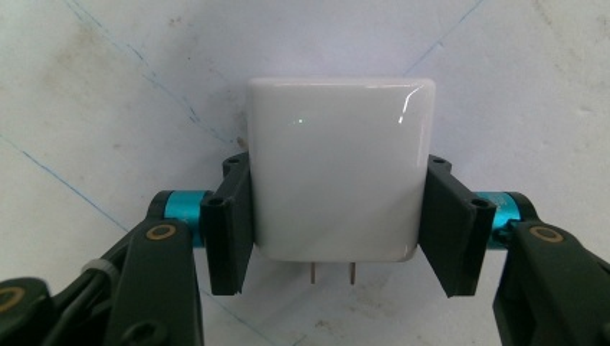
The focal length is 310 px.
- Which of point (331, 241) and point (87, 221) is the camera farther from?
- point (87, 221)
